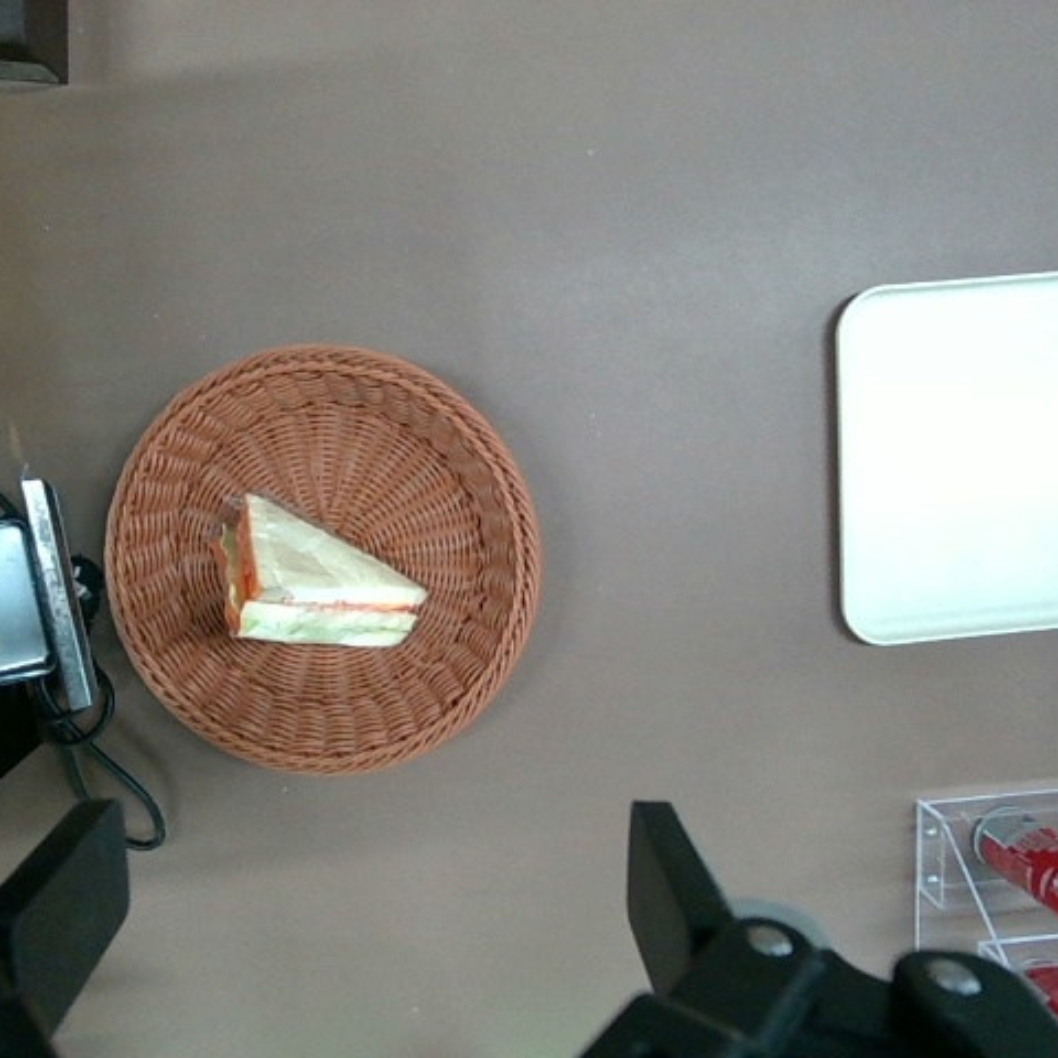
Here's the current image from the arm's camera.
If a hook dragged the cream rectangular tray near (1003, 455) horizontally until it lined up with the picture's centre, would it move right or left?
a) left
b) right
a) left
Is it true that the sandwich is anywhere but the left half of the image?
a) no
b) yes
a) no
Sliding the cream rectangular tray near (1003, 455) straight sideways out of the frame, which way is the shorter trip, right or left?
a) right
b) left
a) right
